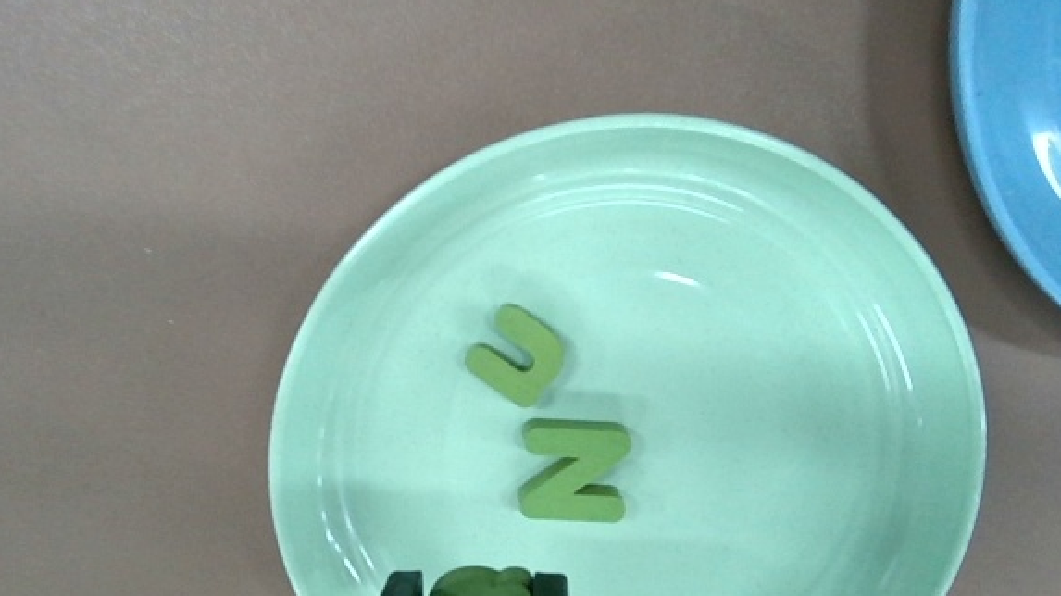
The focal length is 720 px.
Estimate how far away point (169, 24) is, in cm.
19.3
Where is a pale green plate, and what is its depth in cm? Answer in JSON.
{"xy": [813, 474], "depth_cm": 22.2}
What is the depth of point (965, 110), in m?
0.183
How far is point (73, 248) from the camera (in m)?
0.206
